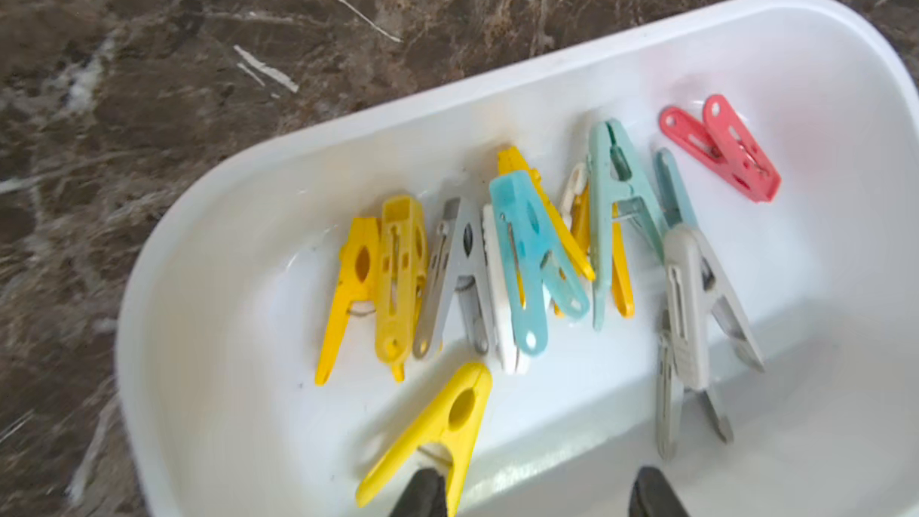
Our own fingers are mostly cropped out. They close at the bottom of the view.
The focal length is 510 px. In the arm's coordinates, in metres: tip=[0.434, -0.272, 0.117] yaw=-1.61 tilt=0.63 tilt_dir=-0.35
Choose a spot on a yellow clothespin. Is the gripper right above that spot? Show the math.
Yellow clothespin: at (437, 434)
Where the gripper would land: (482, 395)
Gap right in the image ≈ -0.016 m
Gap up in the image ≈ -0.011 m
Image right, in the arm's axes = (cos(yaw), sin(yaw)) = (cos(-1.61), sin(-1.61)) = (-0.039, -0.999)
Image up, in the arm's axes = (-sin(yaw), cos(yaw)) = (0.999, -0.039)
Move = gap right * image right + gap up * image up = -0.016 * (-0.039, -0.999) + (-0.011) * (0.999, -0.039) = (-0.010, 0.016) m
Target = tip + move = (0.434, -0.272) + (-0.010, 0.016) = (0.424, -0.256) m
Length of the move = sqrt((-0.010)^2 + 0.016^2) = 0.019 m
Lined up (within 0.02 m)? 0.019 < 0.02, so yes
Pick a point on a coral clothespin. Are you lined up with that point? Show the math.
Coral clothespin: at (721, 148)
Where the gripper would land: (482, 395)
Gap right in the image ≈ 0.093 m
Gap up in the image ≈ 0.087 m
Image right, in the arm's axes = (cos(yaw), sin(yaw)) = (cos(-1.61), sin(-1.61)) = (-0.039, -0.999)
Image up, in the arm's axes = (-sin(yaw), cos(yaw)) = (0.999, -0.039)
Move = gap right * image right + gap up * image up = 0.093 * (-0.039, -0.999) + 0.087 * (0.999, -0.039) = (0.083, -0.096) m
Target = tip + move = (0.434, -0.272) + (0.083, -0.096) = (0.517, -0.368) m
Length of the move = sqrt(0.083^2 + (-0.096)^2) = 0.127 m
Lined up (within 0.02 m)? 0.127 >= 0.02, so no
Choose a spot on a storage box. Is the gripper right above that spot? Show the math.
Storage box: at (877, 136)
Where the gripper would land: (482, 395)
Gap right in the image ≈ 0.136 m
Gap up in the image ≈ 0.085 m
Image right, in the arm's axes = (cos(yaw), sin(yaw)) = (cos(-1.61), sin(-1.61)) = (-0.039, -0.999)
Image up, in the arm's axes = (-sin(yaw), cos(yaw)) = (0.999, -0.039)
Move = gap right * image right + gap up * image up = 0.136 * (-0.039, -0.999) + 0.085 * (0.999, -0.039) = (0.080, -0.139) m
Target = tip + move = (0.434, -0.272) + (0.080, -0.139) = (0.514, -0.411) m
Length of the move = sqrt(0.080^2 + (-0.139)^2) = 0.160 m
Lined up (within 0.02 m)? 0.160 >= 0.02, so no
